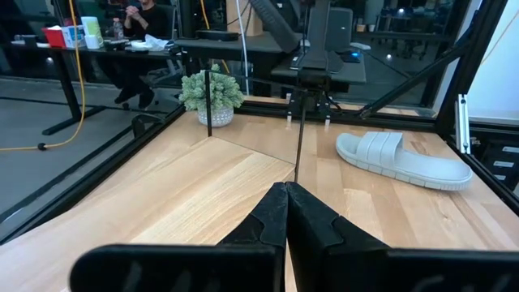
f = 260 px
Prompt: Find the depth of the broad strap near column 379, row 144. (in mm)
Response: 517 mm, roughly.

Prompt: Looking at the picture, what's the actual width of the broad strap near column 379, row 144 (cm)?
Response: roughly 6.7 cm

